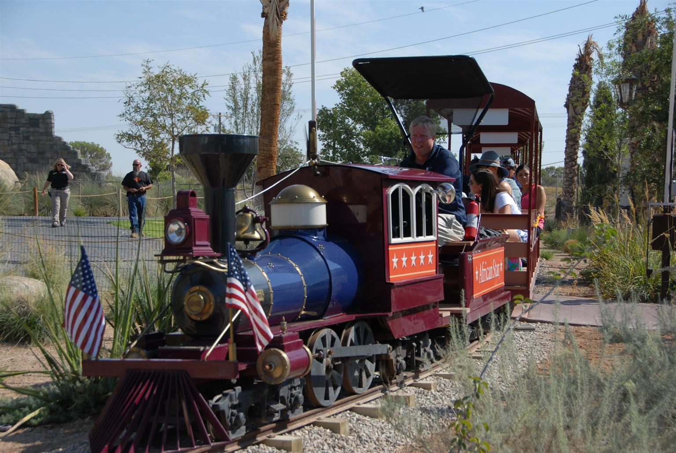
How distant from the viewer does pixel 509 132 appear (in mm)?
14133

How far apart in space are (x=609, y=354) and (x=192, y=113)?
907 inches

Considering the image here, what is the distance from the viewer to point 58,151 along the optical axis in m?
34.9

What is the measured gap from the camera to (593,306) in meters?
10.9

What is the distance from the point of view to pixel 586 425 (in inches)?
158

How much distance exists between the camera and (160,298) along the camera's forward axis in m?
6.63

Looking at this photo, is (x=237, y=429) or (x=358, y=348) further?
(x=358, y=348)

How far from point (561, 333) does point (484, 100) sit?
11.8ft

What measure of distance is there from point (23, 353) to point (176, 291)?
377cm

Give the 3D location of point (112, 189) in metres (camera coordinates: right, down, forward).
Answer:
(-8.94, -1.47, 27.14)

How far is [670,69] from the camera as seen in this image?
15.8m

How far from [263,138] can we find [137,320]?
18.4ft

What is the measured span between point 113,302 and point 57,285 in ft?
3.79

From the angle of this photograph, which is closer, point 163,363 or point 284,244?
point 163,363

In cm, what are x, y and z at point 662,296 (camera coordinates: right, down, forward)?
(508, 110, 1073)

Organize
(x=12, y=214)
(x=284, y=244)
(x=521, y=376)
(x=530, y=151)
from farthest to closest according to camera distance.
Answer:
(x=12, y=214) → (x=530, y=151) → (x=284, y=244) → (x=521, y=376)

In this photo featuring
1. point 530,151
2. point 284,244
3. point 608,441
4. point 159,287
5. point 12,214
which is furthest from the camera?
point 12,214

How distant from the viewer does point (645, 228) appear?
12.8 metres

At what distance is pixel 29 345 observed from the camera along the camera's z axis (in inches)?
309

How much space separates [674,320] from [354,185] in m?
3.12

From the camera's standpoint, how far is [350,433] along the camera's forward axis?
5051 millimetres

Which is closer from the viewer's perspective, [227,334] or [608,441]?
[608,441]

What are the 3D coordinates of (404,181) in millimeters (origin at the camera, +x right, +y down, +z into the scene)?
(603, -411, 6246)
